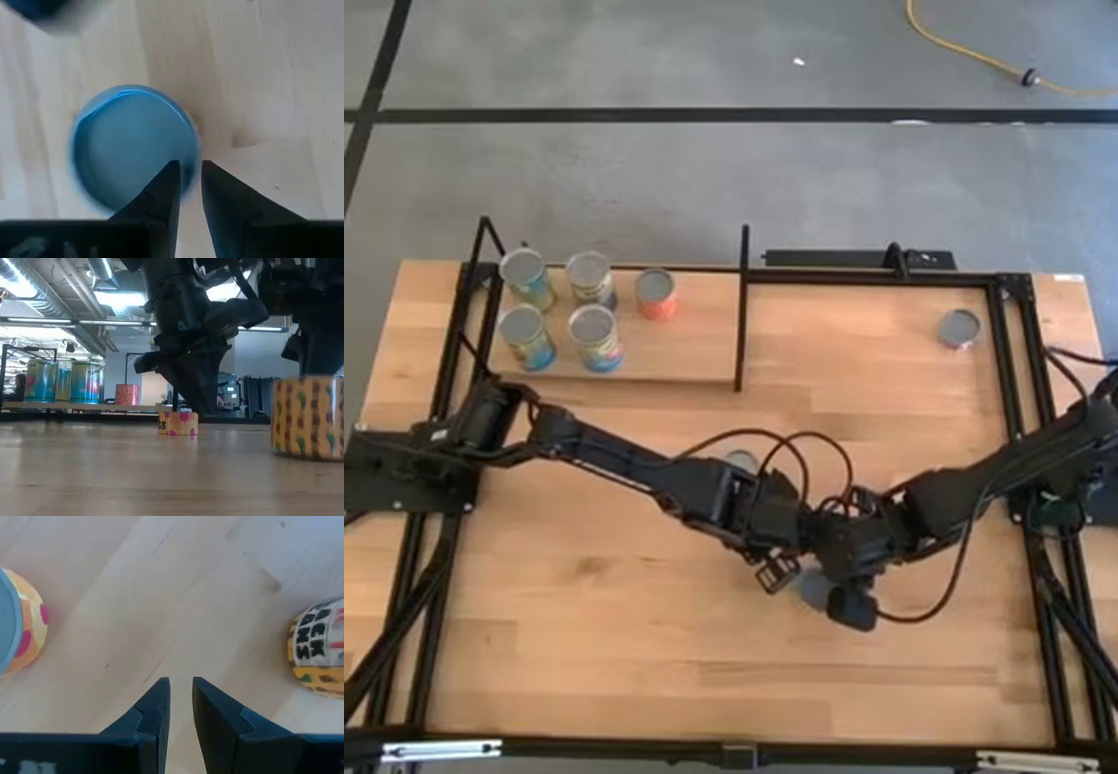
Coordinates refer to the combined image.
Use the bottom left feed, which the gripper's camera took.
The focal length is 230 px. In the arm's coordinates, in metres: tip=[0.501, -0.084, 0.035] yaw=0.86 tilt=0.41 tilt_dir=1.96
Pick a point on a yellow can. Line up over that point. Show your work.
Yellow can: at (341, 648)
Going straight down, the gripper lands at: (165, 679)
Offset right in the image ≈ 0.072 m
Offset up in the image ≈ 0.017 m
Image right, in the arm's axes = (cos(yaw), sin(yaw)) = (cos(0.86), sin(0.86)) = (0.652, 0.758)
Image up, in the arm's axes = (-sin(yaw), cos(yaw)) = (-0.758, 0.652)
Move = offset right × image right + offset up × image up = 0.072 × (0.652, 0.758) + 0.017 × (-0.758, 0.652) = (0.034, 0.066) m
Target = tip + move = (0.501, -0.084) + (0.034, 0.066) = (0.535, -0.018) m
Distance to move = √(0.034² + 0.066²) = 0.074 m
Lined up before moving (within 0.02 m)? 0.074 ≥ 0.02, so no
